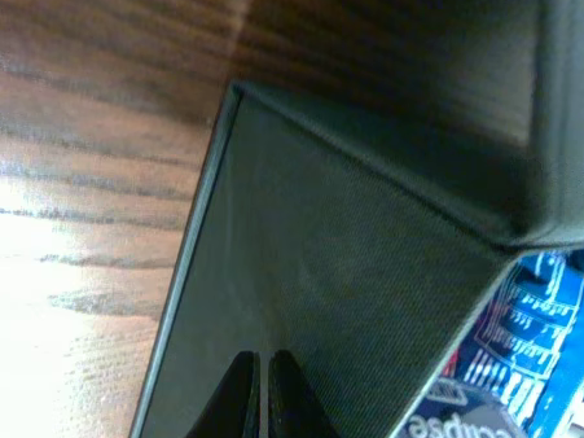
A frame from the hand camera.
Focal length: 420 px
the surface at column 157, row 430 vs the surface at column 218, row 58 farther:
the surface at column 157, row 430
distant one of the surface at column 57, row 350, the surface at column 471, row 34:
the surface at column 471, row 34
direct distance the surface at column 218, row 58–the surface at column 79, row 40:
33 mm
the surface at column 64, row 68 vs the surface at column 244, row 315 nearer camera:
the surface at column 64, row 68
the surface at column 79, row 40 depth estimate:
86 mm
straight-line distance the surface at column 244, row 315 to the surface at column 471, row 34:
130 mm
